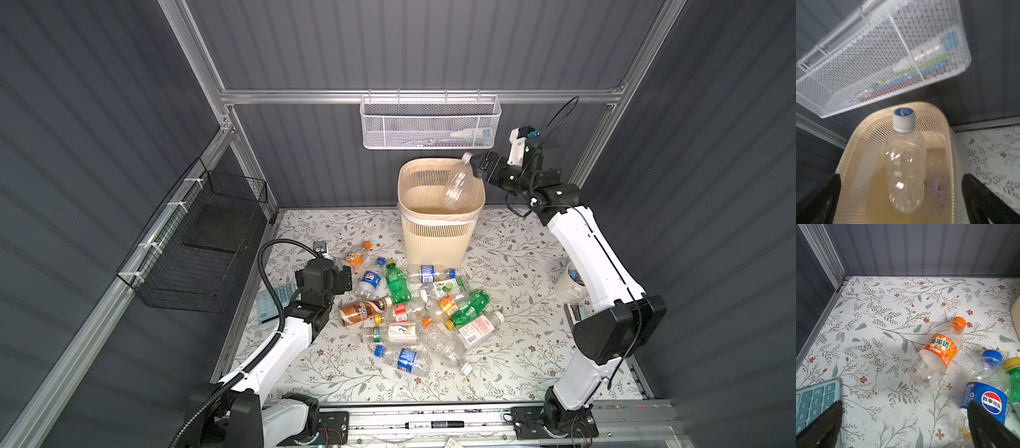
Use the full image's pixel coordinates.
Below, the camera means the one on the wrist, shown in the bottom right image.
Query: quick check: the blue-label bottle at column 990, row 398 left or right of the tool tip
Result: right
Query: How much more must the gripper move forward for its fingers to be level with the blue-label bottle at column 990, row 398? Give it in millimetres. Just the number.
Result: 56
